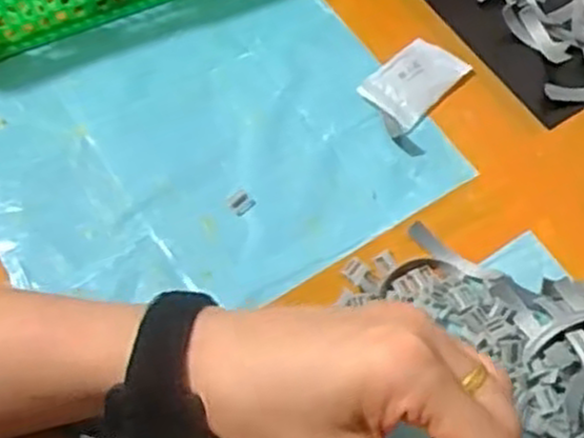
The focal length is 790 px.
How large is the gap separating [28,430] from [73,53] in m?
0.241

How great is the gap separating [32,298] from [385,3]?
0.980ft

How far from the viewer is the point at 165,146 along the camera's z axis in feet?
1.455

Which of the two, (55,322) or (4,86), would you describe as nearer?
(55,322)

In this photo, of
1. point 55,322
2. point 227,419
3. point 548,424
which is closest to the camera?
point 227,419

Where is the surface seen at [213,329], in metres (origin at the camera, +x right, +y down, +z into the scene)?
(-0.030, 0.042, 0.297)

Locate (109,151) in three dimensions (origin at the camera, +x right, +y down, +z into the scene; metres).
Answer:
(-0.101, -0.038, 0.440)

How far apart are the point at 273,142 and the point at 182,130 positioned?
5.2 cm

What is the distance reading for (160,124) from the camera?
45.2cm

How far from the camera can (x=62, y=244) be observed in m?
0.410

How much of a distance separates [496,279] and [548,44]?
17.7cm

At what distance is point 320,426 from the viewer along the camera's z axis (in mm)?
267

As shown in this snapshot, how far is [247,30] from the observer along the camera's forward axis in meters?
0.492

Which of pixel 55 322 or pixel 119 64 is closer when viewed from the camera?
pixel 55 322

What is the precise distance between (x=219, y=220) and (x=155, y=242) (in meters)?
0.036

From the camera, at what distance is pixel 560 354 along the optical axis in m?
0.373

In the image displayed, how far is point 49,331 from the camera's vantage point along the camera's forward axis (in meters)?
0.309

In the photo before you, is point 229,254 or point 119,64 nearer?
point 229,254

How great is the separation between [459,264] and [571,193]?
0.087 meters

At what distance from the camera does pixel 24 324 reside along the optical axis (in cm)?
31.3

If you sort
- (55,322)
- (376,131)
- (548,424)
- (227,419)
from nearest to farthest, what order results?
(227,419) < (55,322) < (548,424) < (376,131)

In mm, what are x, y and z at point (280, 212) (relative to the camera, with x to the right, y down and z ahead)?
(-6, -4, 426)

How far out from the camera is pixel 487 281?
397 millimetres
